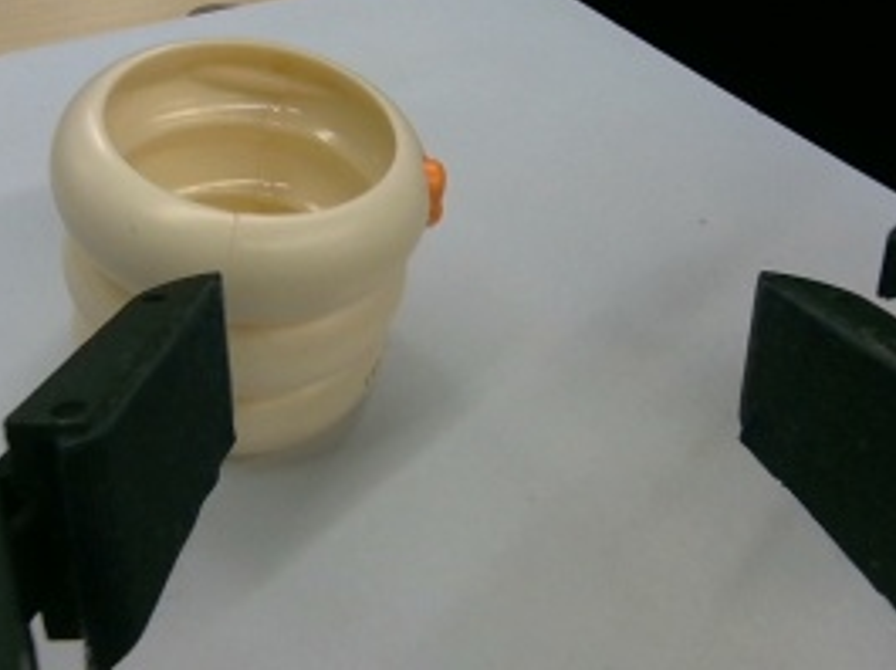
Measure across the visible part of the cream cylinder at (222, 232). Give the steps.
Actual size: about 10.1 cm
Opposite edges: (53, 163), (398, 304)
Apparent size = sqrt((398 - 53)^2 + (304 - 163)^2) = 373 px
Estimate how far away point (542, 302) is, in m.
0.33
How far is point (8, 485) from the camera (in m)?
0.07
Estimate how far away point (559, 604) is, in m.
0.23
